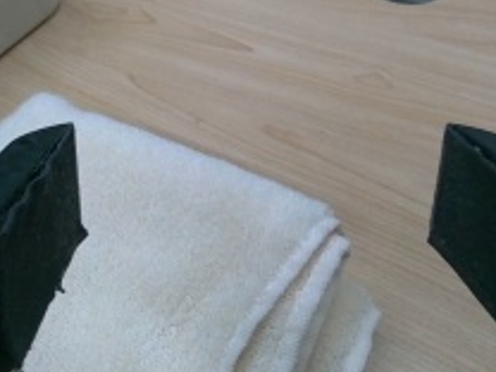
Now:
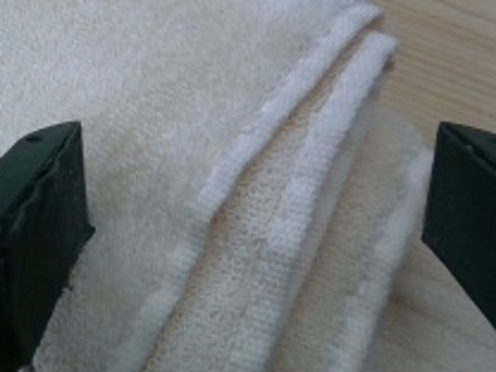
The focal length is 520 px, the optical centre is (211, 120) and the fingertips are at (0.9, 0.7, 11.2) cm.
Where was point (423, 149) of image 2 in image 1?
[372, 307]
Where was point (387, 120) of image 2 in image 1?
[349, 288]
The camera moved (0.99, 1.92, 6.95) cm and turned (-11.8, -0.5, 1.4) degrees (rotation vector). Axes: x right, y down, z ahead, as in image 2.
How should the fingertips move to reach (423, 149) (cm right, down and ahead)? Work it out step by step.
Same point in image 1: (372, 307)
Lens distortion: small
Without the rotation = (372, 307) rotated by (11.8, 0.5, -1.4) degrees = (372, 189)
Parallax in x = 372 - 423 = -51 px
Pixels from centre = 372 - 211 = 161 px
Depth = (focal length * move right - pixels from centre * move ahead) / parallax = (520 * 0.99 - 161 * 6.95) / (-51) = (514.8 - 1118.95) / (-51) = -604.15 / (-51) = 11.8 cm
Right of the camera = (x - centre x) * depth / focal length = (423 - 211) * 11.8 / 520 = 4.8 cm
Down from the camera = (y - centre y) * depth / focal length = (149 - 120) * 11.8 / 520 = 0.7 cm
Offset = (right, down, depth) - fingertips = (4.8, 0.7, 11.8) - (0.9, 0.7, 11.2) = (3.9, 0.0, 0.6) cm
If I closed now, would that point be between the fingertips? maybe
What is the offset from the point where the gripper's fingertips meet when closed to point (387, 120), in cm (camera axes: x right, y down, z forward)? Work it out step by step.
Same point in image 1: (349, 288)
Lens distortion: small
Without the rotation = (349, 288) rotated by (11.8, 0.5, -1.4) degrees = (351, 173)
Parallax in y = 173 - 120 = 53 px
Pixels from centre = 173 - 120 = 53 px
Depth = (focal length * move down - pixels from centre * move ahead) / parallax = (520 * 1.92 - 53 * 6.95) / 53 = (998.4 - 368.35) / 53 = 630.05 / 53 = 11.9 cm
Right of the camera = (x - centre x) * depth / focal length = (387 - 211) * 11.9 / 520 = 4.0 cm
Down from the camera = (y - centre y) * depth / focal length = (120 - 120) * 11.9 / 520 = 0.0 cm
Offset = (right, down, depth) - fingertips = (4.0, 0.0, 11.9) - (0.9, 0.7, 11.2) = (3.1, -0.7, 0.7) cm
If I closed now, would that point be between the fingertips? maybe
